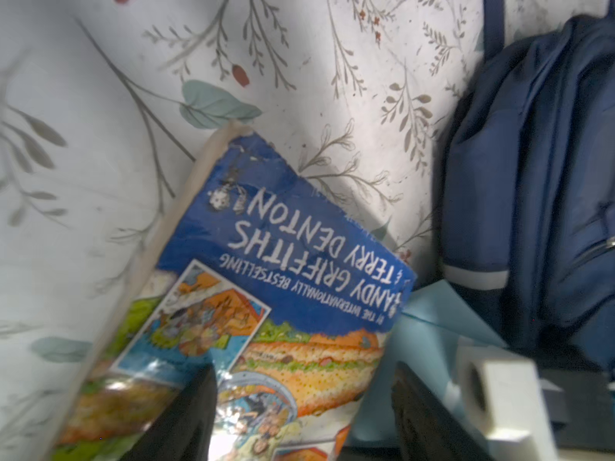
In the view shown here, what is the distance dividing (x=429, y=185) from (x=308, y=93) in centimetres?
10.9

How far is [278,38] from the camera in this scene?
0.114m

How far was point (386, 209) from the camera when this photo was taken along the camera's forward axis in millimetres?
166

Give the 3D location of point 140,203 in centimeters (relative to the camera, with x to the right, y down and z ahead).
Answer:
(-6.3, -1.0, 9.6)

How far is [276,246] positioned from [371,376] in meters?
0.096

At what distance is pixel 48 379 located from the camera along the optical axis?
8.9 cm

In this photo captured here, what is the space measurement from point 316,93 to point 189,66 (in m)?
0.058

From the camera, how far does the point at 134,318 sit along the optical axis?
0.253 feet

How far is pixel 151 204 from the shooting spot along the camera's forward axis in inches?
3.86

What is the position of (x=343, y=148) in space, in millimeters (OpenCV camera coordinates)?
(19, -42, 141)

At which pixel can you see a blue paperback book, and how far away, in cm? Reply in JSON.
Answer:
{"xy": [293, 259], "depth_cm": 10.3}

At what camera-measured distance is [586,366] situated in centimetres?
10.2

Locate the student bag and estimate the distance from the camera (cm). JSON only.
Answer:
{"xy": [552, 179], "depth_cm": 16.2}

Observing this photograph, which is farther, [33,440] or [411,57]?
[411,57]

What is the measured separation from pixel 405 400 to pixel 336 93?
12.8 centimetres

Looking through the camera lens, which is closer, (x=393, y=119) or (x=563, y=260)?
(x=393, y=119)

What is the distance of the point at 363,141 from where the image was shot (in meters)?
0.148

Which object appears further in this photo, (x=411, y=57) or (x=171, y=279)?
(x=411, y=57)

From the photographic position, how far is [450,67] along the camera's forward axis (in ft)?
0.582
